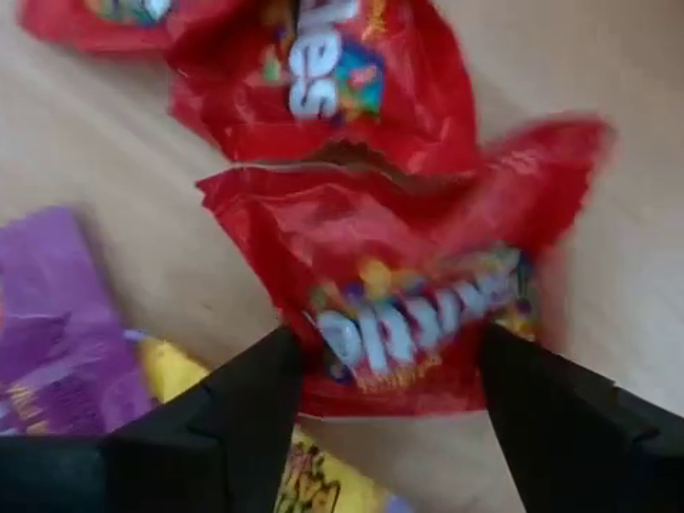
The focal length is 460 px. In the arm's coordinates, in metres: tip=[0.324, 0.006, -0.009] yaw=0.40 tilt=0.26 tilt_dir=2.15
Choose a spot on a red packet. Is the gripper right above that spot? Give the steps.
Red packet: at (411, 309)
Where the gripper would land: (389, 338)
Offset right in the image ≈ 0.003 m
Offset up in the image ≈ 0.012 m
Image right, in the arm's axes = (cos(yaw), sin(yaw)) = (cos(0.40), sin(0.40)) = (0.921, 0.389)
Image up, in the arm's axes = (-sin(yaw), cos(yaw)) = (-0.389, 0.921)
Move = offset right × image right + offset up × image up = 0.003 × (0.921, 0.389) + 0.012 × (-0.389, 0.921) = (-0.002, 0.012) m
Target = tip + move = (0.324, 0.006) + (-0.002, 0.012) = (0.322, 0.018) m
Distance to move = √((-0.002)² + 0.012²) = 0.012 m
Lined up (within 0.02 m)? 0.012 < 0.02, so yes
